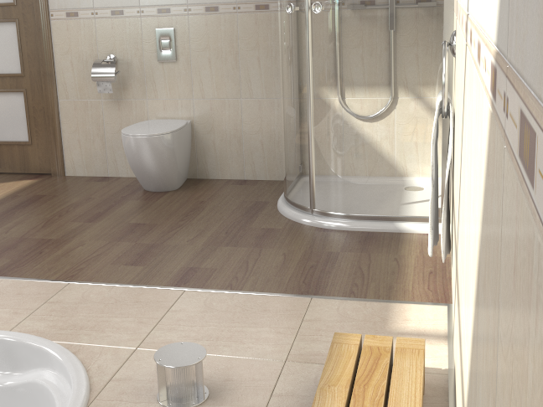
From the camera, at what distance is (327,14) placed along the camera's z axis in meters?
3.34

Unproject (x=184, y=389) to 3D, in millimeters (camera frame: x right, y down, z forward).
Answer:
(-244, 522, 2116)

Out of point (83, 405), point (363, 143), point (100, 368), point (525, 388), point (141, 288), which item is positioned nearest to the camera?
point (525, 388)

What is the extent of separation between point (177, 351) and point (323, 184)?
161 cm

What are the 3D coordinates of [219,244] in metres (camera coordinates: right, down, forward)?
(-0.24, 0.19, 3.43)

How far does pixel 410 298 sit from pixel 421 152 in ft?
2.85

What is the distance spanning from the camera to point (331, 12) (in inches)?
131

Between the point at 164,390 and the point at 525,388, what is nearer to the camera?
the point at 525,388

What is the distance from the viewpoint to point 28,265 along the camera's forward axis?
3.24 m

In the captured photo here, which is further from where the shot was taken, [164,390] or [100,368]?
[100,368]

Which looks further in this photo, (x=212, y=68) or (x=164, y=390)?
(x=212, y=68)

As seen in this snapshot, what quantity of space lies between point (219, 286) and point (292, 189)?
38.6 inches

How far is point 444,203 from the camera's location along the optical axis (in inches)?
110

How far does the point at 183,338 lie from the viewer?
2.52m

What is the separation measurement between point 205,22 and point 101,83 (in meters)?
0.73

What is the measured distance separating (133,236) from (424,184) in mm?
1396

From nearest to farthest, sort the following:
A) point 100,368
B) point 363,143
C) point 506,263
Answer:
point 506,263, point 100,368, point 363,143

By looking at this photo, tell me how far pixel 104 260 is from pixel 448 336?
5.09ft

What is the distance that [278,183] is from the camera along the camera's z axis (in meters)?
4.44

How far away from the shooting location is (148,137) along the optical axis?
4.08m

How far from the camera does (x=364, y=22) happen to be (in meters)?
3.30

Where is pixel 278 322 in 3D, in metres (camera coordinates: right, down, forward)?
(0.02, 0.41, 2.62)

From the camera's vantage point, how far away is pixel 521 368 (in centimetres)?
45
